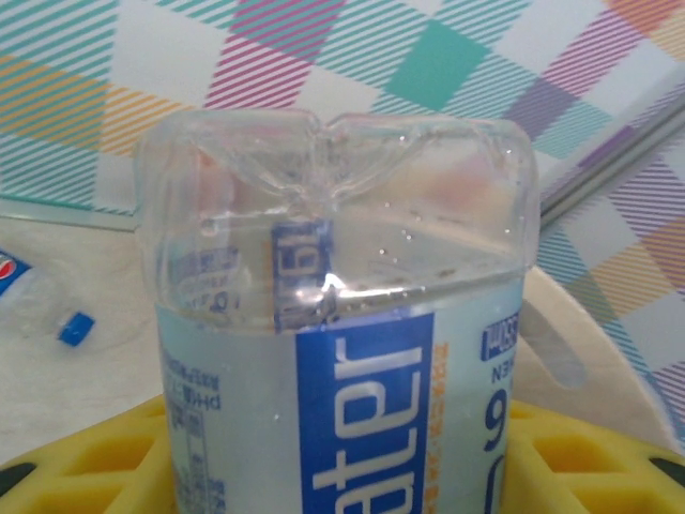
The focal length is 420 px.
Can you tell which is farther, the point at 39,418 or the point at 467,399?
the point at 39,418

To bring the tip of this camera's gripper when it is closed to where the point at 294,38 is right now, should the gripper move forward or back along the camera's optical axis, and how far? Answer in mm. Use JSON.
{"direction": "forward", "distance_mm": 302}

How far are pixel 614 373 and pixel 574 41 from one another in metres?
0.372

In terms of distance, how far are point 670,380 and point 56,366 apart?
2.494 ft

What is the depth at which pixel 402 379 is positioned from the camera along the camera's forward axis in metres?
0.061

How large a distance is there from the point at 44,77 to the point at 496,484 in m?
0.463

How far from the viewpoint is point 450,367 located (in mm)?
63

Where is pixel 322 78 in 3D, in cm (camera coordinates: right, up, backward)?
(-1.4, 18.8, -43.8)

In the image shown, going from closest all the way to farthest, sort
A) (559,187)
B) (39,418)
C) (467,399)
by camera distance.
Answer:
(467,399) < (39,418) < (559,187)

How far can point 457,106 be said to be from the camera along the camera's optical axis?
1.674 feet

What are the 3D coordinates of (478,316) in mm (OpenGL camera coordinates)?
(22, -9, -64)

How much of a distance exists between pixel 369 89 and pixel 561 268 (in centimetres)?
49.1

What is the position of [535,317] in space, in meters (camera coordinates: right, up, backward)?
(0.158, -0.047, -0.332)

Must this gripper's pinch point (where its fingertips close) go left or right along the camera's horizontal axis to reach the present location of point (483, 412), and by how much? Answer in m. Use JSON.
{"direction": "right", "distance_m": 0.023}

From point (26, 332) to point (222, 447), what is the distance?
435 mm

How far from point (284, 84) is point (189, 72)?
9.2 centimetres

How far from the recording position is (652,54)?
1.668 ft

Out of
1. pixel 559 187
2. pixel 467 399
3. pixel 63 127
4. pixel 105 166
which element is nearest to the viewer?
pixel 467 399

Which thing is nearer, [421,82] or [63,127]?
[63,127]

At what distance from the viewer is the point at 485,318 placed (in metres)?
0.064

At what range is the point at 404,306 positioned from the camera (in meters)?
0.060

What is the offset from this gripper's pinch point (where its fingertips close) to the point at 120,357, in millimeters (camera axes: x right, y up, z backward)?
(-217, -64, -326)

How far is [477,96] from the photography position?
50.5cm

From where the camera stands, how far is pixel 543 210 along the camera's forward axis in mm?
737

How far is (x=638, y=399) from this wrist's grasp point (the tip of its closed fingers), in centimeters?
29.6

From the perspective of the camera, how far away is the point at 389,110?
0.493 meters

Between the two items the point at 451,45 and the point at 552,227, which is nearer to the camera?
the point at 451,45
